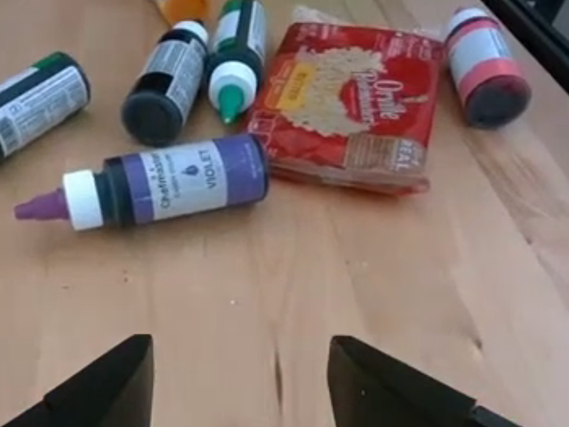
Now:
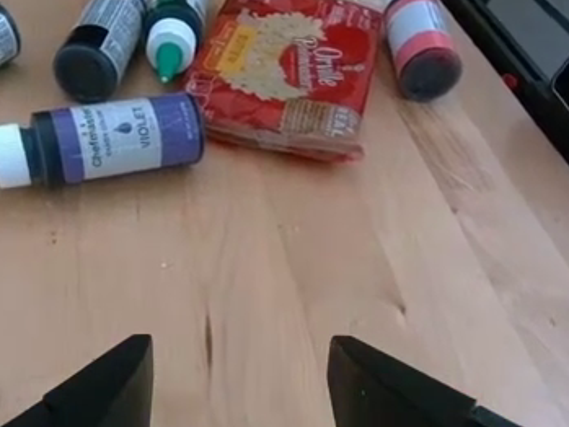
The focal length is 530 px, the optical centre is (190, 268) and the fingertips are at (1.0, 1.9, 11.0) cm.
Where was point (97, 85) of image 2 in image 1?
[163, 129]
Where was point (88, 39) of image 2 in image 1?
[154, 87]
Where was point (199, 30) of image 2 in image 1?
[259, 70]
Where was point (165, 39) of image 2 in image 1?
[227, 82]
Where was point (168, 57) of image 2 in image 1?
[230, 99]
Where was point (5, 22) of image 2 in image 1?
[77, 73]
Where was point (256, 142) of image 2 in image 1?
[320, 178]
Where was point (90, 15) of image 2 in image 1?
[155, 63]
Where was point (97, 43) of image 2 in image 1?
[162, 89]
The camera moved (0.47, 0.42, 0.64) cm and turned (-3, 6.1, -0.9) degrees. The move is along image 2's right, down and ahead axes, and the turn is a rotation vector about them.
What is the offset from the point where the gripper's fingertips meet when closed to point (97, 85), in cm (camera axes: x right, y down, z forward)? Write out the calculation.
Same point in image 1: (163, 129)
Lens distortion: small
With the camera's turn undone = (163, 129) rotated by (3, -6.1, 0.9) degrees = (108, 96)
Shift in x = 108 - 97 = 11 px
Pixels from centre = 108 - 190 = -82 px
Depth = (focal length * move right - pixels from centre * move ahead) / shift = (530 * 0.47 - (-82) * 0.64) / 11 = (249.1 - (-52.48)) / 11 = 301.58 / 11 = 27.4 cm
Right of the camera = (x - centre x) * depth / focal length = (97 - 190) * 27.4 / 530 = -4.8 cm
Down from the camera = (y - centre y) * depth / focal length = (85 - 268) * 27.4 / 530 = -9.5 cm
Offset = (right, down, depth) - fingertips = (-4.8, -9.5, 27.4) - (1.0, 1.9, 11.0) = (-5.8, -11.4, 16.4) cm
Would closing now pinch that exact spot? no
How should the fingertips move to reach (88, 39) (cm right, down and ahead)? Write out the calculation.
Same point in image 1: (154, 87)
Lens distortion: small
With the camera's turn undone = (154, 87) rotated by (3, -6.1, 0.9) degrees = (99, 52)
Shift in y = 52 - 39 = 13 px
Pixels from centre = 52 - 268 = -216 px
Depth = (focal length * move down - pixels from centre * move ahead) / shift = (530 * 0.42 - (-216) * 0.64) / 13 = (222.6 - (-138.24)) / 13 = 360.84 / 13 = 27.8 cm
Right of the camera = (x - centre x) * depth / focal length = (88 - 190) * 27.8 / 530 = -5.4 cm
Down from the camera = (y - centre y) * depth / focal length = (39 - 268) * 27.8 / 530 = -12.0 cm
Offset = (right, down, depth) - fingertips = (-5.4, -12.0, 27.8) - (1.0, 1.9, 11.0) = (-6.4, -13.9, 16.8) cm
Would closing now pinch that exact spot? no
